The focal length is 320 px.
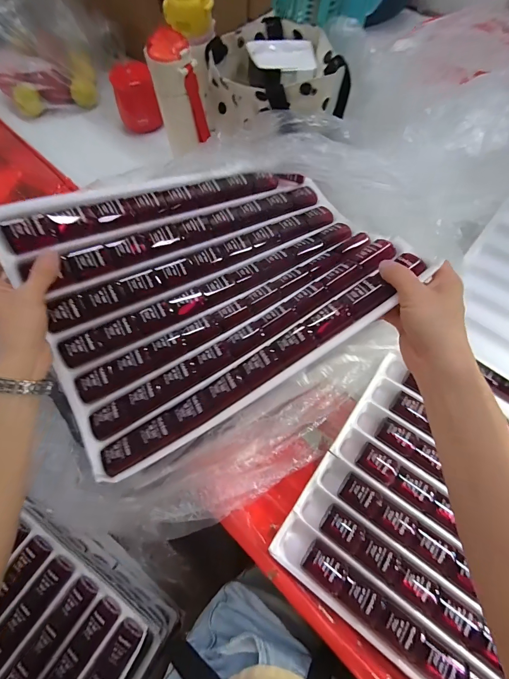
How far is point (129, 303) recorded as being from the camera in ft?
1.169

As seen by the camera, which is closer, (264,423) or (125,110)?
(264,423)

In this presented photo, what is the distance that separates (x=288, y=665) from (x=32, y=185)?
902 mm

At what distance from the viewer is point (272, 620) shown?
0.394 m

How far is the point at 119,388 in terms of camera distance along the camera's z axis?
341mm

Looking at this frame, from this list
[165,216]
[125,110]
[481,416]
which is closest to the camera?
[481,416]

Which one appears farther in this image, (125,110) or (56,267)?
(125,110)

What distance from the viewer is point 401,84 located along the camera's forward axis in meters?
0.522

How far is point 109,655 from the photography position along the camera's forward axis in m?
0.398

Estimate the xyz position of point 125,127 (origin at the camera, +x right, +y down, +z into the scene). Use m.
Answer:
(-0.275, -0.451, 0.687)

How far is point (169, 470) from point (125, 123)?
703 mm

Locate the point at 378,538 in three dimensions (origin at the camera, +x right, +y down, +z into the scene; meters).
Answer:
(0.135, 0.218, 0.352)

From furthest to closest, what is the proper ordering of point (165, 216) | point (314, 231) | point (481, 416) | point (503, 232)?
point (503, 232)
point (314, 231)
point (165, 216)
point (481, 416)

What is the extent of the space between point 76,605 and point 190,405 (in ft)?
1.139

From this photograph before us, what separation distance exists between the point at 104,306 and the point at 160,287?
63 mm

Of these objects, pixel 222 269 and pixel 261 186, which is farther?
pixel 261 186

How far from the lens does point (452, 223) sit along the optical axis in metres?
0.482

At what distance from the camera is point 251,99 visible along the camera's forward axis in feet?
1.644

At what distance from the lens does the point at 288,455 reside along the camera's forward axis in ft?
1.325

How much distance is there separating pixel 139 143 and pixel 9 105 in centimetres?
36.8

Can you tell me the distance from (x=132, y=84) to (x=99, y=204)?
46.2 centimetres

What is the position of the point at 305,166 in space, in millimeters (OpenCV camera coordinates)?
(64, -215, 402)

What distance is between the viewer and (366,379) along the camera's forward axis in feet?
1.419
